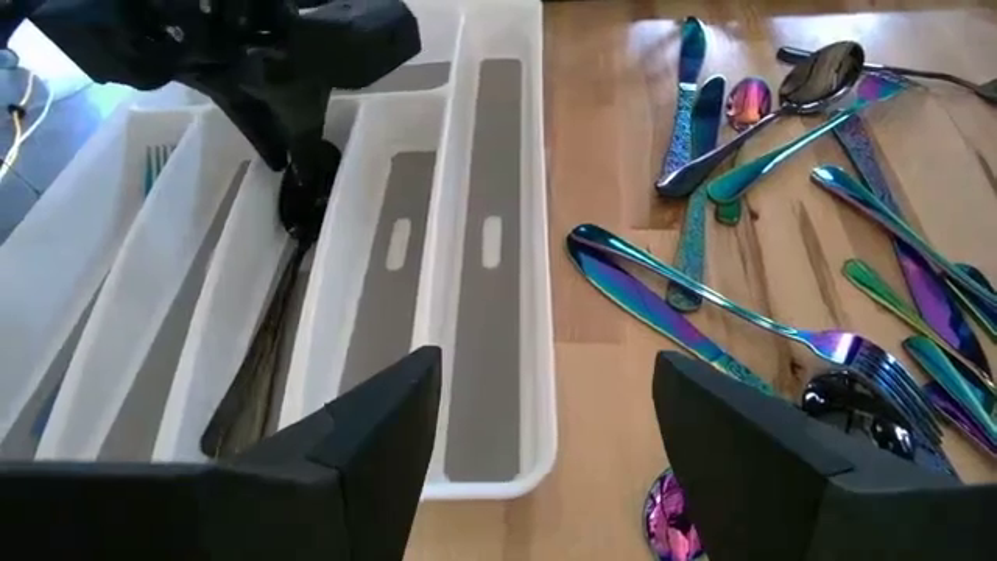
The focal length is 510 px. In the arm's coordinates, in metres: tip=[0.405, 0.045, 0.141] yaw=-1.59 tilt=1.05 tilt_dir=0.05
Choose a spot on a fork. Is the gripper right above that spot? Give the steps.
Fork: at (843, 348)
Where the gripper would land: (568, 540)
Gap right in the image ≈ 0.136 m
Gap up in the image ≈ 0.074 m
Image right, in the arm's axes = (cos(yaw), sin(yaw)) = (cos(-1.59), sin(-1.59)) = (-0.019, -1.000)
Image up, in the arm's axes = (-sin(yaw), cos(yaw)) = (1.000, -0.019)
Move = gap right * image right + gap up * image up = 0.136 * (-0.019, -1.000) + 0.074 * (1.000, -0.019) = (0.071, -0.137) m
Target = tip + move = (0.405, 0.045) + (0.071, -0.137) = (0.476, -0.092) m
Distance to move = sqrt(0.071^2 + (-0.137)^2) = 0.154 m
Lined up (within 0.02 m)? 0.154 >= 0.02, so no
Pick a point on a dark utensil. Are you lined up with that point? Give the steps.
Dark utensil: at (821, 78)
Where the gripper would land: (568, 540)
Gap right in the image ≈ 0.211 m
Gap up in the image ≈ 0.294 m
Image right, in the arm's axes = (cos(yaw), sin(yaw)) = (cos(-1.59), sin(-1.59)) = (-0.019, -1.000)
Image up, in the arm's axes = (-sin(yaw), cos(yaw)) = (1.000, -0.019)
Move = gap right * image right + gap up * image up = 0.211 * (-0.019, -1.000) + 0.294 * (1.000, -0.019) = (0.290, -0.217) m
Target = tip + move = (0.405, 0.045) + (0.290, -0.217) = (0.695, -0.172) m
Distance to move = sqrt(0.290^2 + (-0.217)^2) = 0.362 m
Lined up (within 0.02 m)? 0.362 >= 0.02, so no
